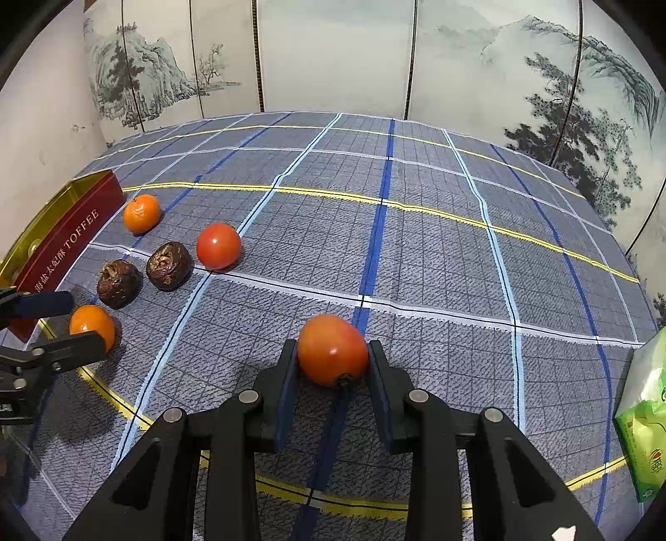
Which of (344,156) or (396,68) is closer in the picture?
(344,156)

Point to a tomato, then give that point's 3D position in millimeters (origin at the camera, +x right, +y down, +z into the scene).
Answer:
(333, 349), at (1, 27, 100)

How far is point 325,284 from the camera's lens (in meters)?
0.158

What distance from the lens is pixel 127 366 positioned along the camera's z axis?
0.381ft

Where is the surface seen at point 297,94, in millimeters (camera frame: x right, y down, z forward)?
(-112, -631, 683)

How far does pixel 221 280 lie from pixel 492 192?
298 millimetres

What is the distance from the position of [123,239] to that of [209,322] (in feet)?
0.538

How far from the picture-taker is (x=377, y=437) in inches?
3.97

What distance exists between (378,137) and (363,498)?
410 mm

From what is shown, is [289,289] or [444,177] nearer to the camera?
[289,289]

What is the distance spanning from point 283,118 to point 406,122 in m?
0.239

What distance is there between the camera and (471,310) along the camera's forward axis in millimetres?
145

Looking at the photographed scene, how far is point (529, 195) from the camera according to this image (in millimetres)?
258

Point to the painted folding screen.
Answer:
(333, 53)

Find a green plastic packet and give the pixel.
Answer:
(645,420)

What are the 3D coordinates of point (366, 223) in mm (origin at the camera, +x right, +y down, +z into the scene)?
(29, -47, 197)

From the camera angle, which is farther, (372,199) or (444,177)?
(444,177)

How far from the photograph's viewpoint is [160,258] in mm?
146

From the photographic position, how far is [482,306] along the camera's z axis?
146mm

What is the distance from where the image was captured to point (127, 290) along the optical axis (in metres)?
0.140
